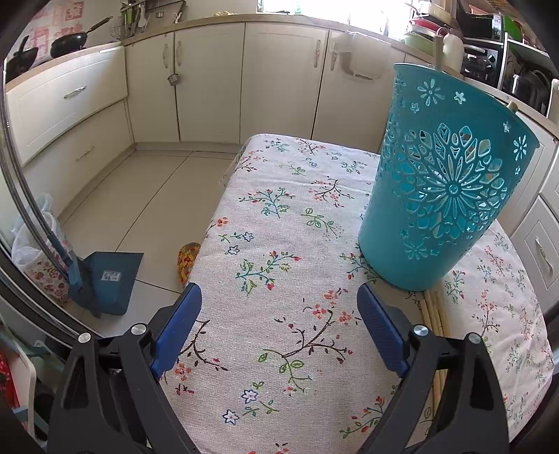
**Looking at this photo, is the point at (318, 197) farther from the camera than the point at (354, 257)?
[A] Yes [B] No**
A

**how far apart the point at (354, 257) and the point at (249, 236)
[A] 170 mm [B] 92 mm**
B

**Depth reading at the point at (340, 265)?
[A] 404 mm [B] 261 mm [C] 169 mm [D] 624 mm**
C

